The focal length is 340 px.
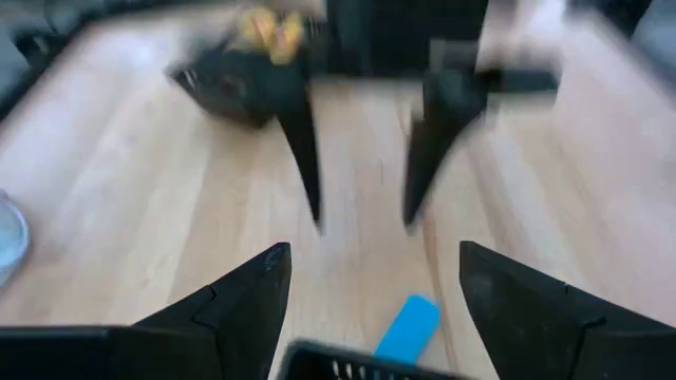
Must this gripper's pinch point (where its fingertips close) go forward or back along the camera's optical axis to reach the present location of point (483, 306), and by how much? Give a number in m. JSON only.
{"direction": "back", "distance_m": 0.019}

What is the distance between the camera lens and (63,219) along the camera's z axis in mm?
304

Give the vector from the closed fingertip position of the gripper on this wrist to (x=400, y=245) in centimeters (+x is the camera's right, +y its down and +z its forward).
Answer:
(3.1, 1.6, 12.6)

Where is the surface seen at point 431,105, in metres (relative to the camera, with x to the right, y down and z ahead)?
(0.044, -0.043, 0.165)

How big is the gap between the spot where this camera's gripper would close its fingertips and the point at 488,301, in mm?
37

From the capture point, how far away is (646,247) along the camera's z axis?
8.18 inches

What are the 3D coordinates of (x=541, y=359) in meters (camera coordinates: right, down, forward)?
(0.040, 0.033, 0.068)

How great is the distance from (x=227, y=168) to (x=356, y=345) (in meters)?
0.197

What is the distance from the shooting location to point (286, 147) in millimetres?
320

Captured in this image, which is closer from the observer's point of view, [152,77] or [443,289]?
[443,289]

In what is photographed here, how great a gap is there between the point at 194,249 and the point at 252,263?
7.69 inches

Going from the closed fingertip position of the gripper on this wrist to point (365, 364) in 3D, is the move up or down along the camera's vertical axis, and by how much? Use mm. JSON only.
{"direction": "down", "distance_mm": 59}

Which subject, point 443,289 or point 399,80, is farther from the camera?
point 443,289

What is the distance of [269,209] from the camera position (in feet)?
0.903

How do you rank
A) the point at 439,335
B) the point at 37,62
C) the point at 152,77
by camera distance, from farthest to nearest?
the point at 37,62, the point at 152,77, the point at 439,335

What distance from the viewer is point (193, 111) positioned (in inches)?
14.99

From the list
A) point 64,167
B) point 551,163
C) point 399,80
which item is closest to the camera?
point 399,80

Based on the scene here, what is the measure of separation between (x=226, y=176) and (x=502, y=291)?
27.1cm

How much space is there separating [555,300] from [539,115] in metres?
0.280

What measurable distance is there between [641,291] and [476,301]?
16.9cm

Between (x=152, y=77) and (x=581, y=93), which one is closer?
(x=581, y=93)

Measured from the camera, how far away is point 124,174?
0.331 m

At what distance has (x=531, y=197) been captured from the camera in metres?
0.243

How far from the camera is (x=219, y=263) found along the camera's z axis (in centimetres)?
24.9

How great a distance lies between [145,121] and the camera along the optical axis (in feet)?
1.257

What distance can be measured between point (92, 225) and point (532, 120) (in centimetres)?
39.2

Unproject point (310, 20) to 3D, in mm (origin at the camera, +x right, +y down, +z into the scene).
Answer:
(-32, -180, 352)
